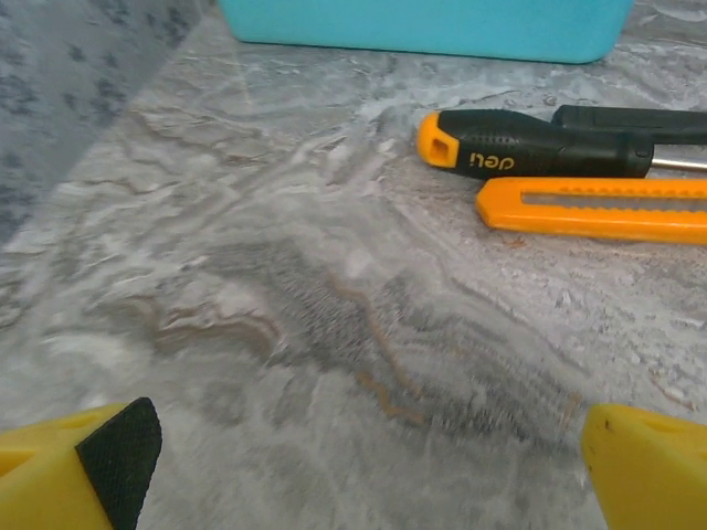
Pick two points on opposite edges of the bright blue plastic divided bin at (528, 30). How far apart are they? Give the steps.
Real size ~ 24.1 cm
Edge pixels: (232, 31), (620, 31)
Size in pixels = 620 - 232 = 388 px
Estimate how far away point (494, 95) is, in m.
0.24
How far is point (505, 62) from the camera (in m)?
0.26
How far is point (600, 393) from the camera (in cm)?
14.3
